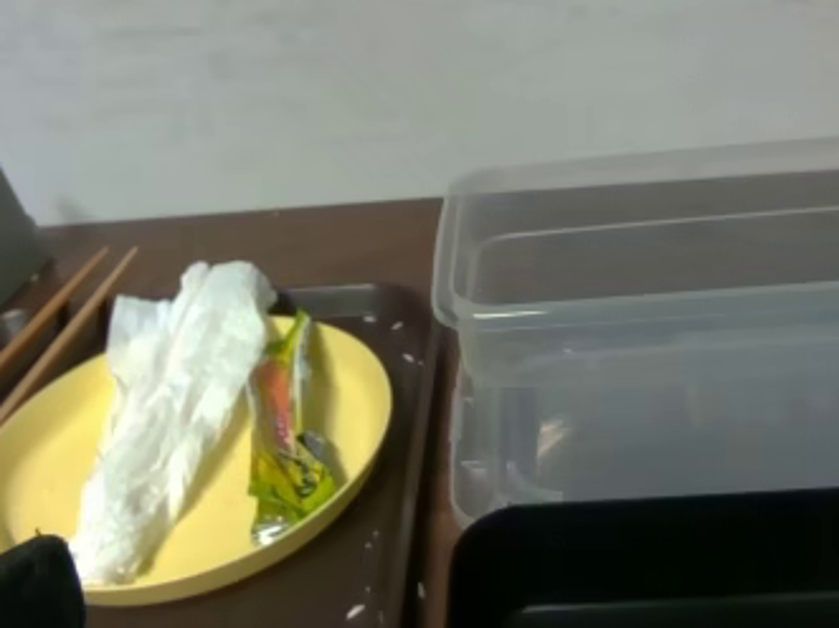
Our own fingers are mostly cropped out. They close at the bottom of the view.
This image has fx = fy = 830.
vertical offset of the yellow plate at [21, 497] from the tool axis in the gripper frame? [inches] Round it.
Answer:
6 inches down.
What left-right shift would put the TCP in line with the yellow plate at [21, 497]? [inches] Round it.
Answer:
8 inches to the left.
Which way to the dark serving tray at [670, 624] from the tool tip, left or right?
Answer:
Right.
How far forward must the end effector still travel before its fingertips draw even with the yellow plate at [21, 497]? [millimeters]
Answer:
Approximately 219 millimeters.
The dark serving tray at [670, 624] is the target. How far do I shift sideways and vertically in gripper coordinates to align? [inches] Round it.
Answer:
3 inches to the right / 6 inches down.
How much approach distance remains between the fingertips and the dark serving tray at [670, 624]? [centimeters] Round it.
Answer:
Approximately 14 centimeters.
